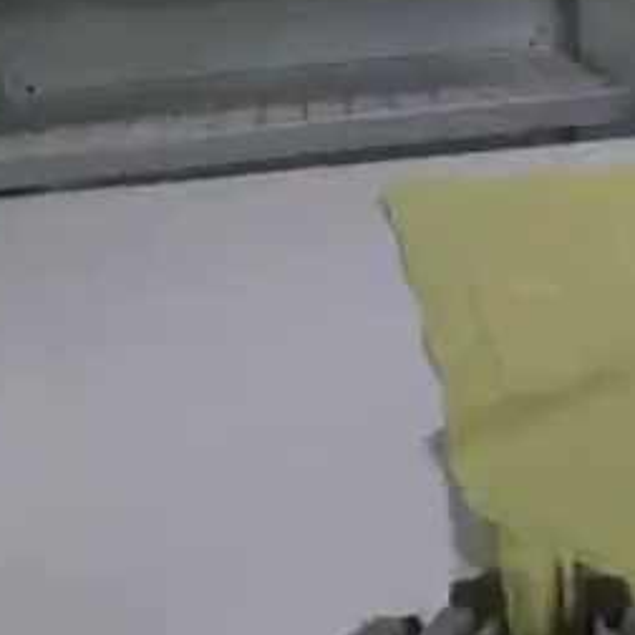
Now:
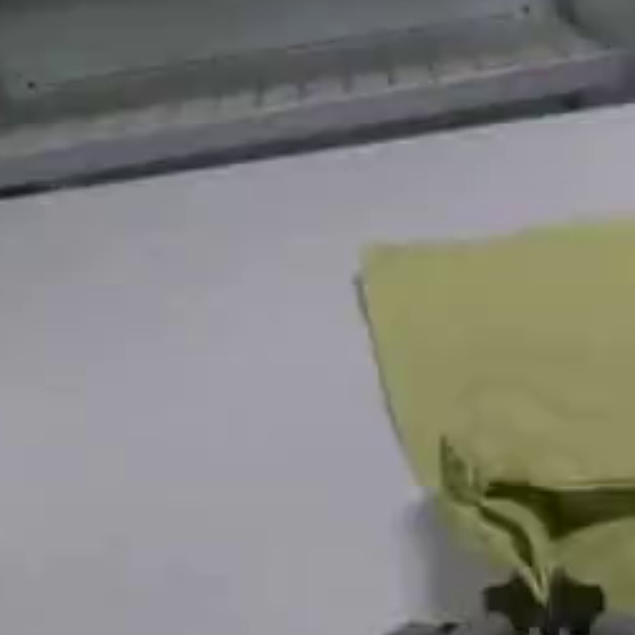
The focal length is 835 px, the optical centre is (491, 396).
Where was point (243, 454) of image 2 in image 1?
[237, 470]
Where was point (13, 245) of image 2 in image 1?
[6, 246]
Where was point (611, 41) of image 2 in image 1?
[614, 79]
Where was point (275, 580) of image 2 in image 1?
[268, 605]
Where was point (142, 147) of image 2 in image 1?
[141, 157]
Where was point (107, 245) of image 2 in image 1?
[102, 251]
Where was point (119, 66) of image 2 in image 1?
[122, 77]
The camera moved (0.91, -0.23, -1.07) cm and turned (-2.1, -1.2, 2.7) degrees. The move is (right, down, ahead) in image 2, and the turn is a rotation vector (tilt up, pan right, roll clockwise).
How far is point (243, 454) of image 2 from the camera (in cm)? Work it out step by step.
In image 1: (237, 470)
Lens distortion: small
Without the rotation = (237, 470) rotated by (2.1, 1.2, -2.7) degrees = (260, 450)
Disparity in x = 260 - 243 = 17 px
Pixels from centre = 260 - 491 = -231 px
Depth = (focal length · move right - pixels from centre · move ahead) / disparity = (835 · 0.91 - (-231) · (-1.07)) / 17 = (759.85 - 247.17) / 17 = 512.68 / 17 = 30.2 cm
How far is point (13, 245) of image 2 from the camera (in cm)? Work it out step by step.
In image 1: (6, 246)
Lens distortion: small
Without the rotation = (6, 246) rotated by (2.1, 1.2, -2.7) degrees = (19, 239)
Disparity in x = 19 - 13 = 6 px, too small to triangulate
Depth ≈ 53.1 cm
